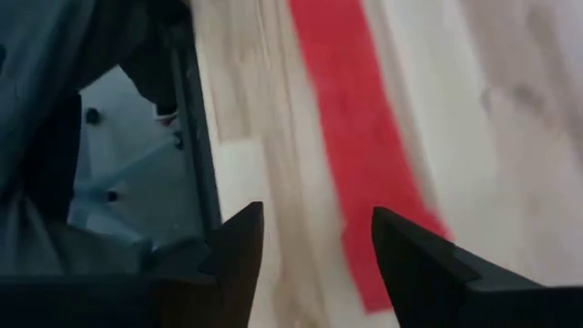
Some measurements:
Q: The strip at (354,137) — depth? (in millimeters) Leave out the unit.
A: 197
Q: Depth reading at the spot at pixel (493,51)? (in millimeters) Leave out the unit.
A: 197
Q: Which is nearest the camera out of the spot at pixel (398,239) and the spot at pixel (296,293)?
A: spot at pixel (398,239)
Q: From where this photo was taken, how far away is the spot at pixel (281,305)? (in millimeters) Leave out the unit.
A: 191
Q: What is the true 3D distance from the spot at pixel (296,293) to the strip at (354,137)? (in millimeters) Leave out the unit.
A: 110
Q: What's the camera's distance to the spot at pixel (296,55)? (in millimeters) Leave out the unit.
A: 212
Q: Estimate depth: the spot at pixel (198,200). (in millimeters) Leave out the unit.
A: 205
Q: Please tell me the depth of the spot at pixel (467,114) as seen from the camera. (in millimeters) Leave out the unit.
A: 193
